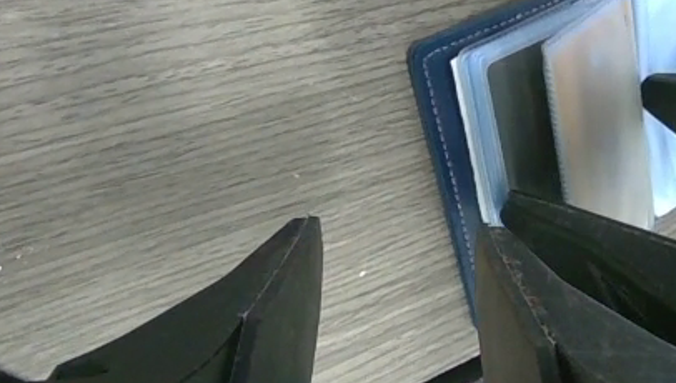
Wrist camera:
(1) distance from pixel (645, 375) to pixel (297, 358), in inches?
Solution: 2.5
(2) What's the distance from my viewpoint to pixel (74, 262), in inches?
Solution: 6.9
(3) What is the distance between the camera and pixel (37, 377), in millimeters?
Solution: 179
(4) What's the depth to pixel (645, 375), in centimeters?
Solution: 7.0
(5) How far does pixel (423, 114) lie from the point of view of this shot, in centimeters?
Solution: 20.8
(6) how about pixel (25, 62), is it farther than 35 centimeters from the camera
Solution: Nope
